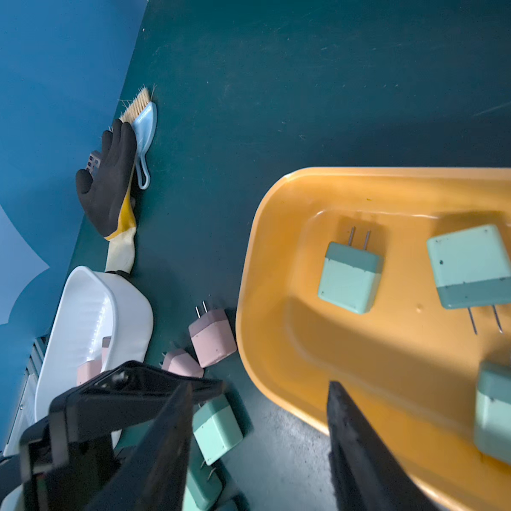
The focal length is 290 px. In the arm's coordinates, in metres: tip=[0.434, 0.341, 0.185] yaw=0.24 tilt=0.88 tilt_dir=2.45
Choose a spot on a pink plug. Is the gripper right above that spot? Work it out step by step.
Pink plug: at (211, 334)
Spot straight below the gripper: (267, 408)
Offset right in the image: about -0.164 m
Offset up in the image: about 0.003 m
Image right, in the arm's axes = (cos(yaw), sin(yaw)) = (cos(0.24), sin(0.24)) = (0.971, 0.238)
Image up, in the arm's axes = (-sin(yaw), cos(yaw)) = (-0.238, 0.971)
Move = offset right * image right + offset up * image up = -0.164 * (0.971, 0.238) + 0.003 * (-0.238, 0.971) = (-0.160, -0.036) m
Goal = tip + move = (0.434, 0.341) + (-0.160, -0.036) = (0.274, 0.305) m
Distance to move = sqrt((-0.160)^2 + (-0.036)^2) = 0.164 m
Lined up (within 0.02 m)? 0.164 >= 0.02, so no
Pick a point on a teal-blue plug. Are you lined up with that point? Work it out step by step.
Teal-blue plug: at (475, 279)
Spot straight below the gripper: (267, 408)
Offset right in the image: about 0.064 m
Offset up in the image: about 0.047 m
Image right, in the arm's axes = (cos(yaw), sin(yaw)) = (cos(0.24), sin(0.24)) = (0.971, 0.238)
Image up, in the arm's axes = (-sin(yaw), cos(yaw)) = (-0.238, 0.971)
Move = offset right * image right + offset up * image up = 0.064 * (0.971, 0.238) + 0.047 * (-0.238, 0.971) = (0.051, 0.061) m
Goal = tip + move = (0.434, 0.341) + (0.051, 0.061) = (0.485, 0.402) m
Distance to move = sqrt(0.051^2 + 0.061^2) = 0.080 m
Lined up (within 0.02 m)? 0.080 >= 0.02, so no
